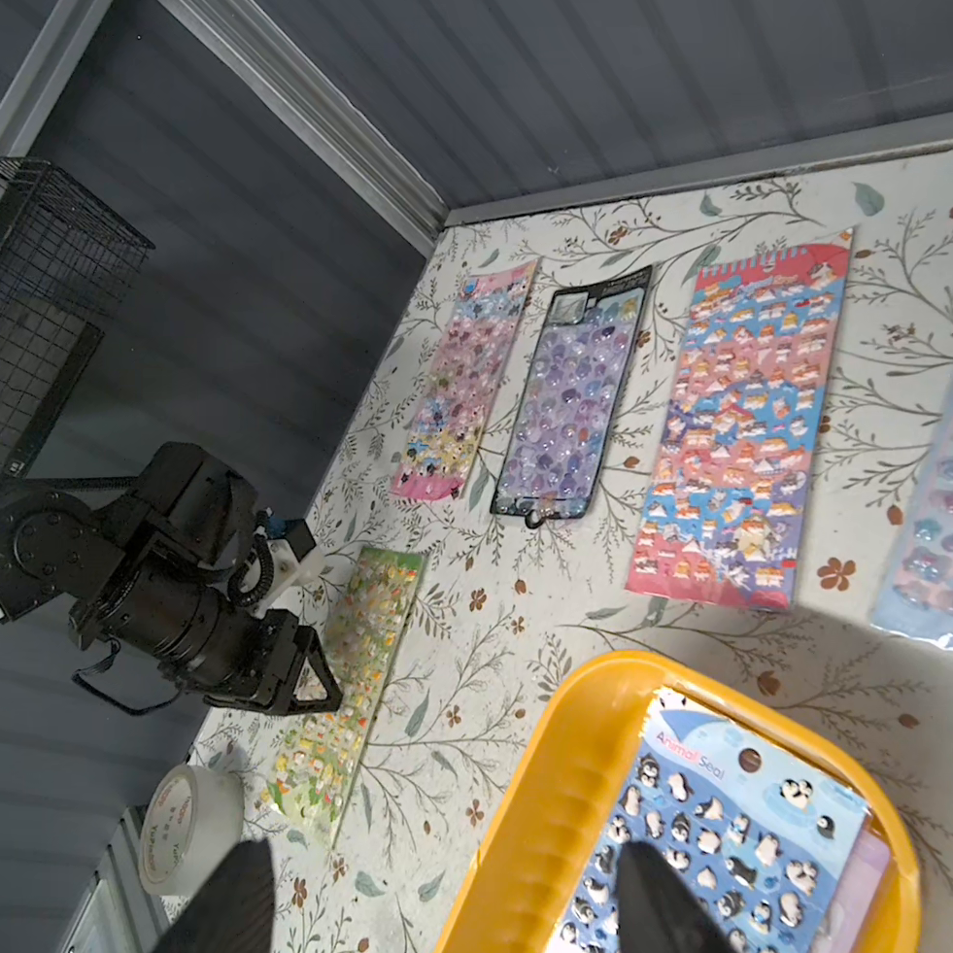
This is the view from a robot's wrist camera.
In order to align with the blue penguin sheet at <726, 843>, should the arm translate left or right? right
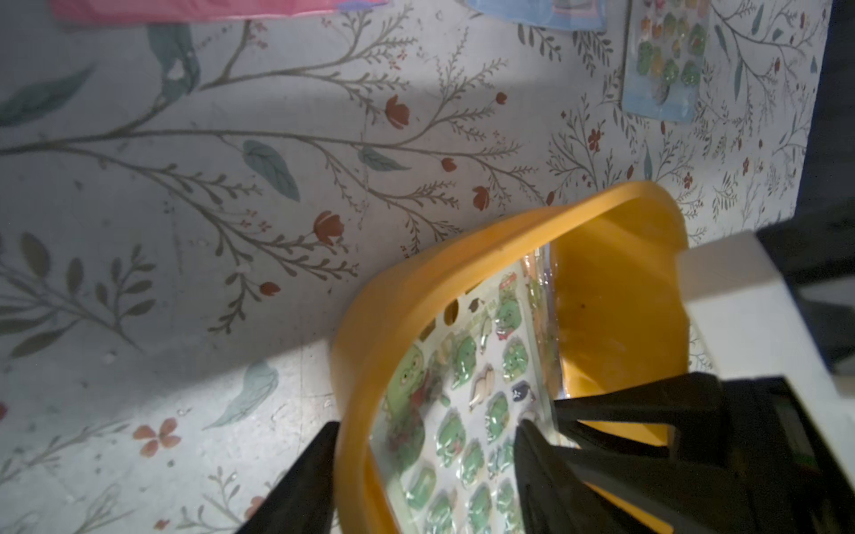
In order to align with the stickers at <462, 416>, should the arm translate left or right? right
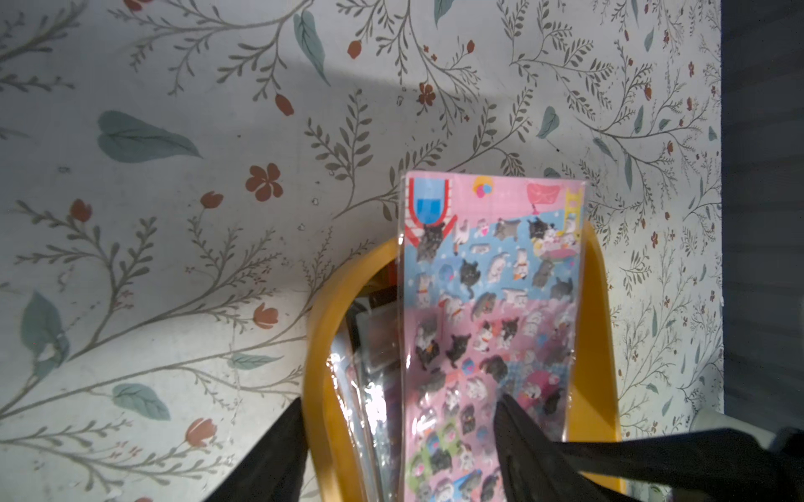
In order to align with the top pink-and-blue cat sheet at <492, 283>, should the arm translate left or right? right
